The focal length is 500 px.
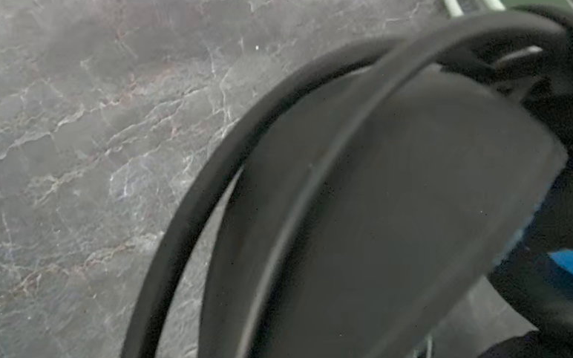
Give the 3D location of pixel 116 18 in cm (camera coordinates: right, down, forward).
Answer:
(-8.5, -7.4, 23.0)

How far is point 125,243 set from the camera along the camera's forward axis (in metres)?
0.209

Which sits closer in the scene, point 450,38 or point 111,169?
point 450,38

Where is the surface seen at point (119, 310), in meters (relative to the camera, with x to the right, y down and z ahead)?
(-0.069, 0.049, 0.203)

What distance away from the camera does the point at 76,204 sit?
0.205m

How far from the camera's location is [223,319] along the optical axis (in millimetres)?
77

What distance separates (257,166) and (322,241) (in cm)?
1.9

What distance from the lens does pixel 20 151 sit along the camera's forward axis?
201 millimetres

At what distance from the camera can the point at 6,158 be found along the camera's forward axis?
0.199 metres

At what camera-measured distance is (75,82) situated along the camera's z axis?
0.216 meters

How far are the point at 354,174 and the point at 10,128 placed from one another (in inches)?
6.90

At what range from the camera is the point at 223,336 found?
75 mm

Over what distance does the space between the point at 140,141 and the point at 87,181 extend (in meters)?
0.029

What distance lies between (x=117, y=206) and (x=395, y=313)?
0.162 m

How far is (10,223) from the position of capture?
0.194 meters

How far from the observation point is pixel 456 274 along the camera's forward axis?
8.0 centimetres

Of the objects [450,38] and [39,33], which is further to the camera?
[39,33]

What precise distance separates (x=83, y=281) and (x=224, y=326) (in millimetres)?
146

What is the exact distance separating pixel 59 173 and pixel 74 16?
7.4cm

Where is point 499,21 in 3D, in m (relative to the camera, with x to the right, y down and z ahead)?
(0.044, -0.032, 0.108)
